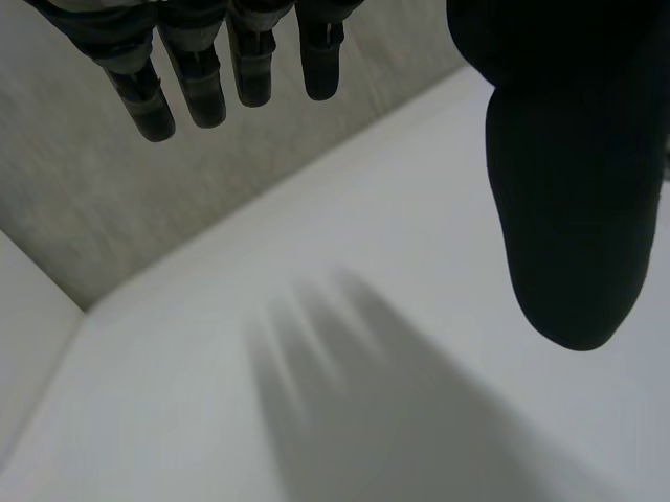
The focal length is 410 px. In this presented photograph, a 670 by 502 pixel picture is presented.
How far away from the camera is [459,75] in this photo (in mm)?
674

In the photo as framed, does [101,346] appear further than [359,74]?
No

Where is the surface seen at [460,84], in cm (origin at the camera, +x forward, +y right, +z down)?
(63.1, 19.2, -26.4)

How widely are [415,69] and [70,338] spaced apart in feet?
2.152

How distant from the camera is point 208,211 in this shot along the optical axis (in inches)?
25.41

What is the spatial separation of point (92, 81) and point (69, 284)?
29.6 centimetres

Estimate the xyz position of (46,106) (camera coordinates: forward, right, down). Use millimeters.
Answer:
(540, -384, -197)

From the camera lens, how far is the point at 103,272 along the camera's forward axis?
0.623 meters

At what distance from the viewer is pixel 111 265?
2.047 feet

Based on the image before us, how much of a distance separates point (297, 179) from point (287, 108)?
0.112m

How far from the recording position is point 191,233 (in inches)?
25.45

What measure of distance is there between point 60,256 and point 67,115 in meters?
0.202

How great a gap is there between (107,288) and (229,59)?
1.283 ft

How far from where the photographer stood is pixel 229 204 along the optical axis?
0.652m

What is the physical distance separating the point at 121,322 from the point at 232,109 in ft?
1.112

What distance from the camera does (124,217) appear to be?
61.0cm

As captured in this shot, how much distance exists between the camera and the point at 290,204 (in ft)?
1.834

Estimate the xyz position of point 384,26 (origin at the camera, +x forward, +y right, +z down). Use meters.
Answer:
(0.643, 0.077, -0.360)

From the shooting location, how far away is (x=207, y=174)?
0.629m
